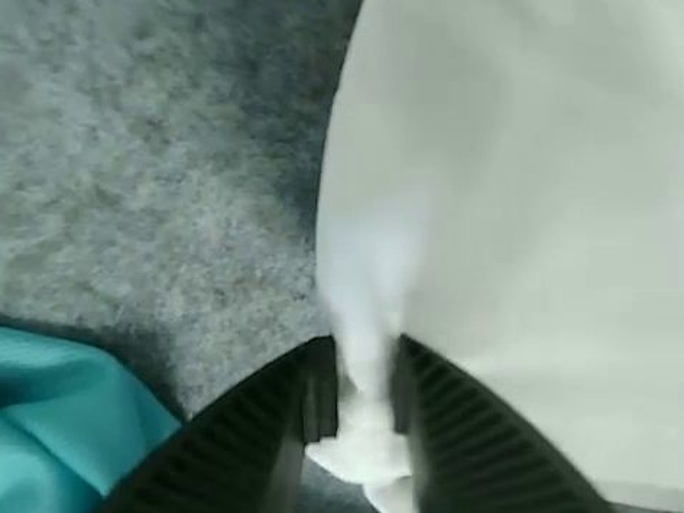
<question>Guess how far the spot at (324, 360) is from the lens.
A. 2.0in
B. 3.1in
C. 4.9in</question>
<answer>C</answer>
<question>The spot at (674, 217) is less than 7in from camera, true?
A. Yes
B. No</question>
<answer>A</answer>
<question>Between the spot at (285, 72) and the spot at (149, 301), which is further from where the shot was taken?
A. the spot at (285, 72)
B. the spot at (149, 301)</question>
<answer>B</answer>
<question>How far off is the spot at (159, 312) from whoever took this picture?
A. 25.5in
B. 12.2in
C. 5.8in</question>
<answer>C</answer>
<question>Is the spot at (450, 480) nearer the camera than the spot at (97, 175) is?
A. Yes
B. No</question>
<answer>A</answer>
<question>Give the 3D distance separating the spot at (159, 312) and the spot at (285, 72).
A. 0.5in
B. 2.4in
C. 0.9in
D. 1.5in</question>
<answer>B</answer>
